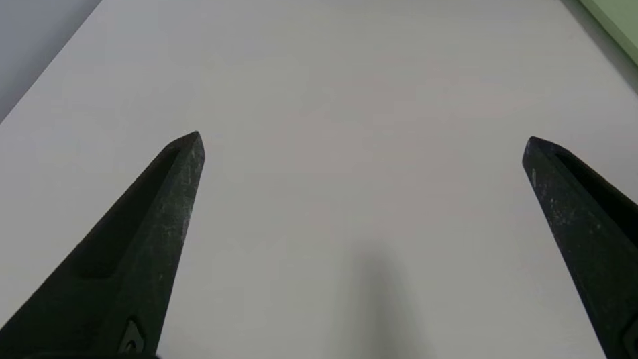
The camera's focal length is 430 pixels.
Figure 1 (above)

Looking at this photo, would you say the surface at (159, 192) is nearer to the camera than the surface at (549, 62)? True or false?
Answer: True
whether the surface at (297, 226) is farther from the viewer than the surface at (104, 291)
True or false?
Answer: True
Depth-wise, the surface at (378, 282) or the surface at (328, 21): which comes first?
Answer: The surface at (378, 282)
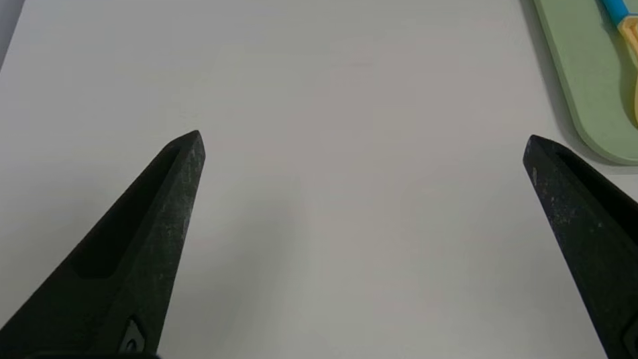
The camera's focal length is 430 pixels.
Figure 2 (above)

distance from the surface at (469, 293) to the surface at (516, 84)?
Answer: ~166 mm
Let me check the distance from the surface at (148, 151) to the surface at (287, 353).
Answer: ~163 mm
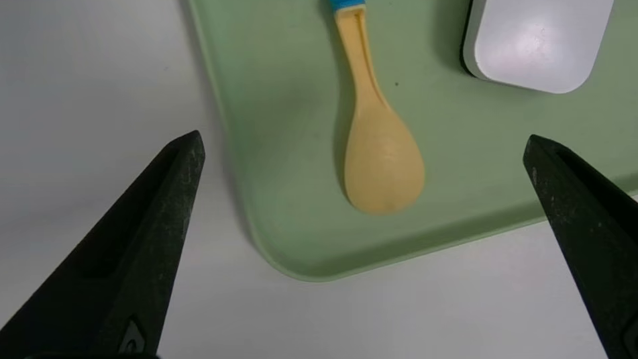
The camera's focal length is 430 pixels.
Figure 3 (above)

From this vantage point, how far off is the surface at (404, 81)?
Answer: ~218 mm
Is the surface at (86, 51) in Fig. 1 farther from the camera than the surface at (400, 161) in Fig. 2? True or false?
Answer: True
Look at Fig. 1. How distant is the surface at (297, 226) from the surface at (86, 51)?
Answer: ~257 mm
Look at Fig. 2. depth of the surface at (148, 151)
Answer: ~301 mm
